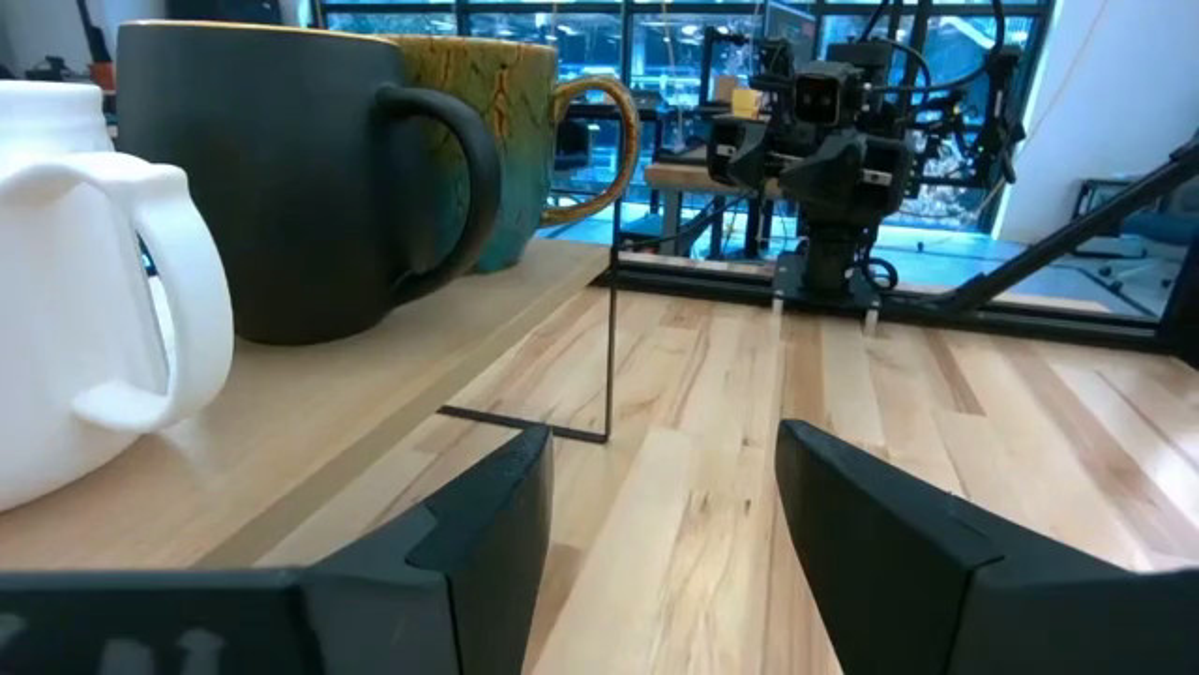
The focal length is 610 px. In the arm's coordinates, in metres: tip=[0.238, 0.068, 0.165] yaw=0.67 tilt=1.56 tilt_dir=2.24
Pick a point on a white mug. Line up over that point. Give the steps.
White mug: pixel (94, 390)
Where the gripper would land: below the image
Gap right in the image ~ -0.132 m
Gap up in the image ~ 0.033 m
Image right, in the arm's axes = (cos(yaw), sin(yaw)) = (cos(0.67), sin(0.67)) = (0.784, 0.621)
Image up, in the arm's axes = (-sin(yaw), cos(yaw)) = (-0.621, 0.784)
Move = gap right * image right + gap up * image up = -0.132 * (0.784, 0.621) + 0.033 * (-0.621, 0.784) = (-0.124, -0.056) m
Goal = tip + move = (0.238, 0.068) + (-0.124, -0.056) = (0.114, 0.012) m
Length of the move = sqrt((-0.124)**2 + (-0.056)**2) = 0.136 m
Lined up already (within 0.02 m)? 0.136 >= 0.02, so no
